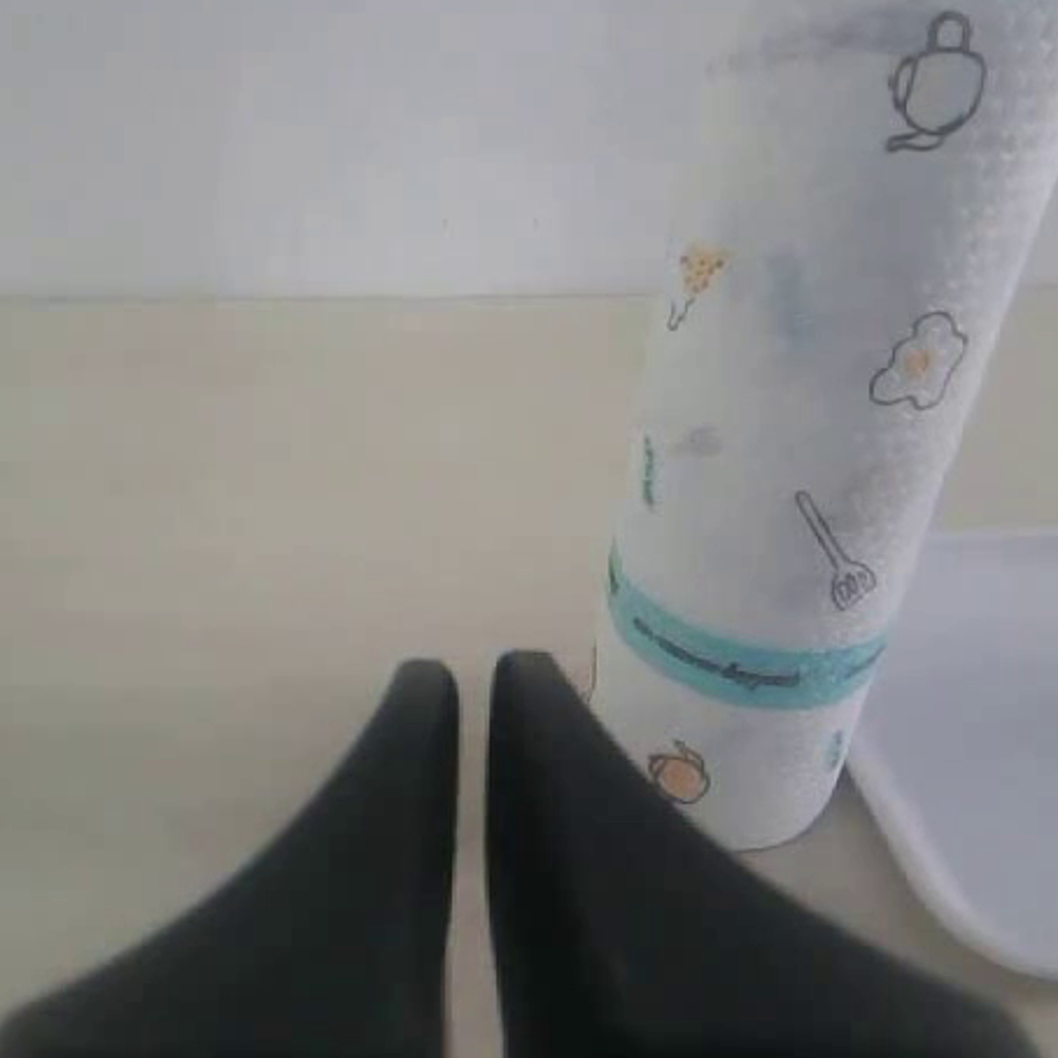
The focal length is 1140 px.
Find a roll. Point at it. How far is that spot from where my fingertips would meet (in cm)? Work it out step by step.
Where the fingertips would meet: pixel (489, 790), depth ~ 12.0 cm
Roll: pixel (828, 420), depth ~ 26.1 cm
Forward = object depth - fingertip depth = 26.1 - 12.0 = 14.1 cm
Right of the fingertips ~ 7.9 cm
Down from the fingertips ~ -4.6 cm
Distance = sqrt(forward**2 + right**2 + down**2) = sqrt(14.1**2 + 7.9**2 + (-4.6)**2) = 16.8 cm
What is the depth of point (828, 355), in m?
0.254
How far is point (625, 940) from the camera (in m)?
0.065
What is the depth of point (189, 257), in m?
0.656
